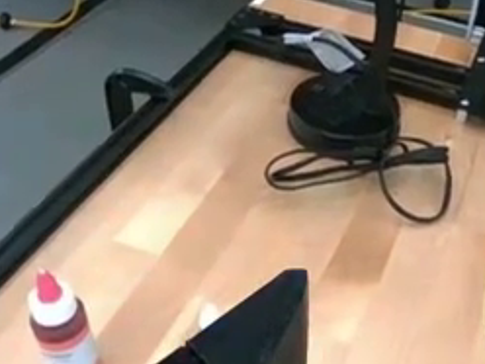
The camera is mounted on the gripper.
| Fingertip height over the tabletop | 354 mm |
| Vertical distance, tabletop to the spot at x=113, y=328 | 0 mm |
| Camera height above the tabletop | 442 mm |
